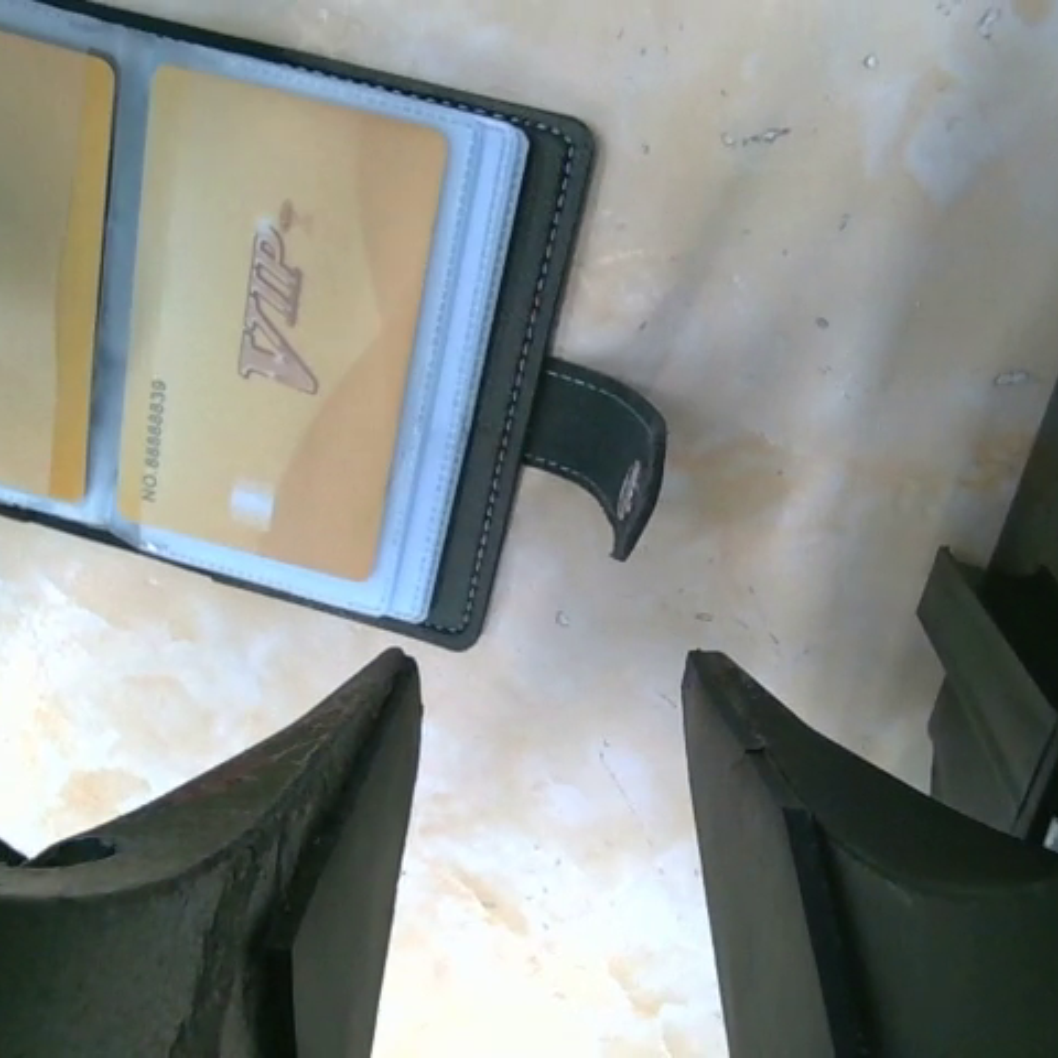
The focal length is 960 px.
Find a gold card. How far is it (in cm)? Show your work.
Position in the image: (289, 181)
Edge pixels: (225, 546), (304, 98)
Apparent span = sqrt((304 - 225)^2 + (546 - 98)^2) = 455 px
Real span: about 8.5 cm
Depth = focal length * real span / apparent span = 960 * 8.5 / 455 = 17.9 cm
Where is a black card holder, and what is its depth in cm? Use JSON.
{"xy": [569, 424], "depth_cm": 18.2}
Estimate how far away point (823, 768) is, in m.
0.096
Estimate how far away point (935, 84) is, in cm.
15.9
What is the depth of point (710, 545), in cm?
18.7
